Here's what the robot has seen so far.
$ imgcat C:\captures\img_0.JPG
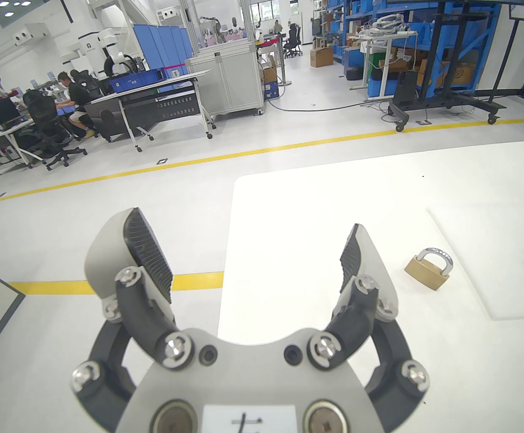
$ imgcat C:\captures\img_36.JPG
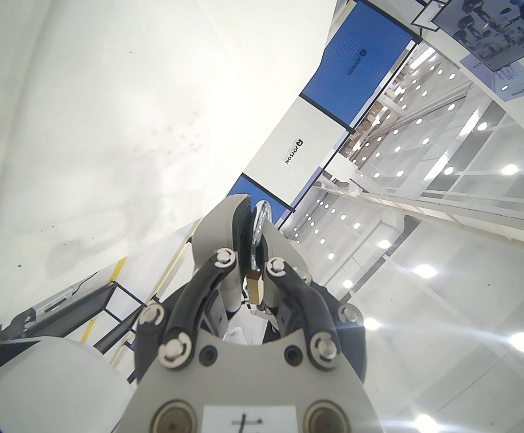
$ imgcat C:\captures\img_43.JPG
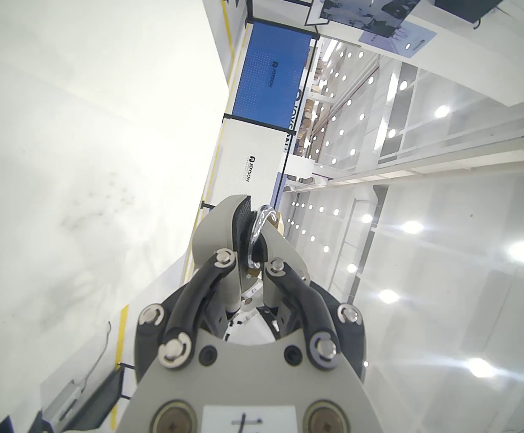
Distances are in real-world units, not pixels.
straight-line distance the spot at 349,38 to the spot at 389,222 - 7.72 m
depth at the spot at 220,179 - 3.23 m
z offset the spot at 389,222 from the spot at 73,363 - 7.40 m
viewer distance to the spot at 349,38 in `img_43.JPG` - 2.79 m
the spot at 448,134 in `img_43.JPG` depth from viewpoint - 6.07 m
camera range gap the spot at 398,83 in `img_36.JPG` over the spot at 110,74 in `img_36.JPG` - 9.60 m
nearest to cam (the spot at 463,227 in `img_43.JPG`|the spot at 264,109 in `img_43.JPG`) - The spot at 264,109 in `img_43.JPG`
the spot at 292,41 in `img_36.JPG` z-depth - 0.32 m
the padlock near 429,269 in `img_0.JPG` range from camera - 0.25 m
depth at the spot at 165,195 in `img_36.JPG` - 0.31 m
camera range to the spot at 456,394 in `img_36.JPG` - 5.15 m
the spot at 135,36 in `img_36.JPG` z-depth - 0.12 m
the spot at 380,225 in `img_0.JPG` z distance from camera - 0.36 m
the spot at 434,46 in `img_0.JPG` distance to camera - 1.74 m
